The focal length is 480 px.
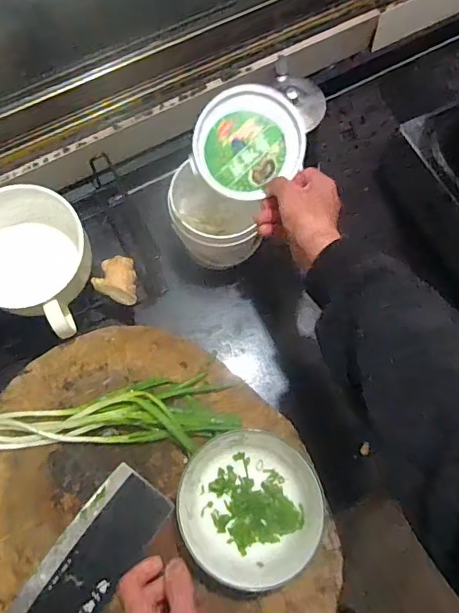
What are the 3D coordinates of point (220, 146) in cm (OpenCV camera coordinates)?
(-1.1, -18.3, 55.2)

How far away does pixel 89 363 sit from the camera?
0.576m

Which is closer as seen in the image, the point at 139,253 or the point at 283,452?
the point at 283,452

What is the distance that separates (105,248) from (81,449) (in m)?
0.276

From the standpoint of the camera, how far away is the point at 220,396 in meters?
0.566

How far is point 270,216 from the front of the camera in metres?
0.580

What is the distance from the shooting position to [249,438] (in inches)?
20.94

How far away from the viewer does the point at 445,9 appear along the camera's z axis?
1.140 metres

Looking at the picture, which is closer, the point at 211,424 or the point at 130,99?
the point at 211,424

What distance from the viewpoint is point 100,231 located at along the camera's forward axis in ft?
2.186

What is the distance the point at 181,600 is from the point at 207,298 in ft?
1.229

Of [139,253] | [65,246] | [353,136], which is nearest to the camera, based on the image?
[65,246]

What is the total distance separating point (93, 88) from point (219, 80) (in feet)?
0.565

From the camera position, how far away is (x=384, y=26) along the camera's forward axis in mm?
1094

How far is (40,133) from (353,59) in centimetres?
48.6

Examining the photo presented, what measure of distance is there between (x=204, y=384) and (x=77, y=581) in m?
0.241

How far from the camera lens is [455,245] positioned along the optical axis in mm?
656

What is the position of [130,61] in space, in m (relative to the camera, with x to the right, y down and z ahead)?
(-0.134, -0.330, 0.640)

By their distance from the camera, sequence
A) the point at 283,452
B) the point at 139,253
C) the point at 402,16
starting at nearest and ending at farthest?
the point at 283,452, the point at 139,253, the point at 402,16

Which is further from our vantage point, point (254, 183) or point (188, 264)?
point (188, 264)

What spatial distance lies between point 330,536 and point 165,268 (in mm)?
391

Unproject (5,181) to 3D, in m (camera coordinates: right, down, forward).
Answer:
(-0.287, -0.161, 0.599)

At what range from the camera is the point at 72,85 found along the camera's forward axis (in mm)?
623
